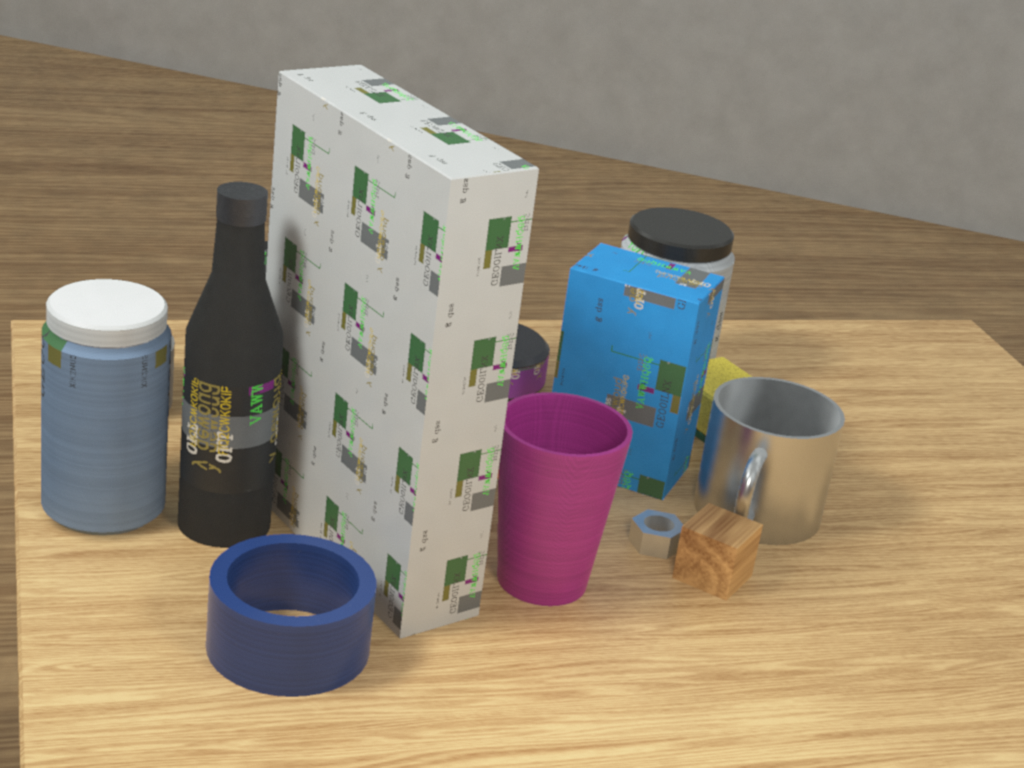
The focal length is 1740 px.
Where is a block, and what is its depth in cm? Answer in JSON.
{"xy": [717, 551], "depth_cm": 111.4}
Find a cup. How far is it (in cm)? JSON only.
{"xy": [555, 493], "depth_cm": 104.5}
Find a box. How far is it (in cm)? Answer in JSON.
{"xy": [641, 354], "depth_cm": 119.3}
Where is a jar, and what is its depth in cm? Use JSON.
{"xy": [104, 406], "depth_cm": 105.5}
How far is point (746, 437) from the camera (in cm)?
116.5
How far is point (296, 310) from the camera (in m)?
1.08
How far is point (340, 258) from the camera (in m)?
1.02
